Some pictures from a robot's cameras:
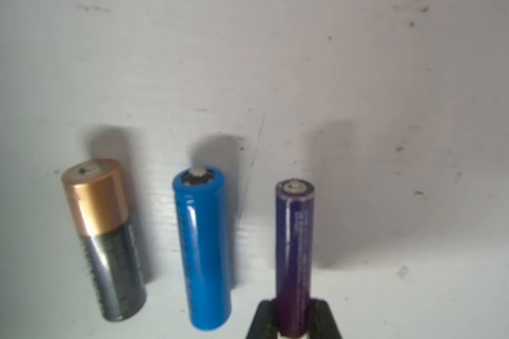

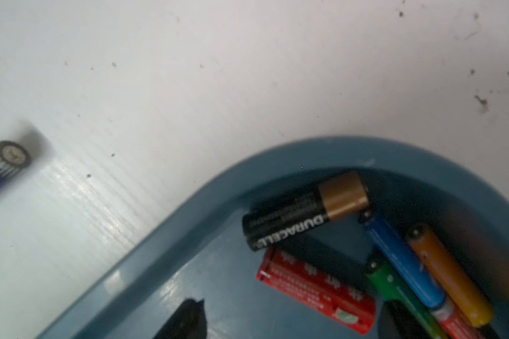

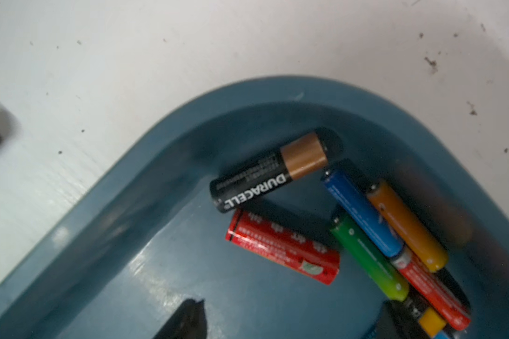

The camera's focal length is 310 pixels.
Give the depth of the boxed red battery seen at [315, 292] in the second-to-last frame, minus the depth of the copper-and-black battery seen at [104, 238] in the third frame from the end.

3.3 cm.

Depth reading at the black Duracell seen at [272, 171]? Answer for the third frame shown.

~12.6 cm.

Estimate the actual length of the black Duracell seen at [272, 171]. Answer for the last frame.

~5.0 cm.

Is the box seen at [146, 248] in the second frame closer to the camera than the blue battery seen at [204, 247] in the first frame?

Yes.

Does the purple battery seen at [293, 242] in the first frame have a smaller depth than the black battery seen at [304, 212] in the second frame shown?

Yes.

